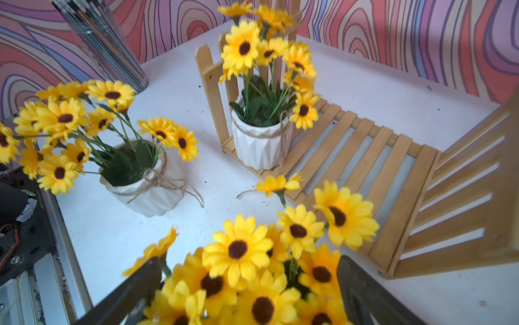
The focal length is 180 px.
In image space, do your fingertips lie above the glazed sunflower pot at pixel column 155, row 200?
no
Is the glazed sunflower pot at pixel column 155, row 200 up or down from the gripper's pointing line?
down
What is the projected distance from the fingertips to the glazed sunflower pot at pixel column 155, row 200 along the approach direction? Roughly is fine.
roughly 139 mm
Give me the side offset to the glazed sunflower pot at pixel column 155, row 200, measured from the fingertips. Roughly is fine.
left by 133 mm
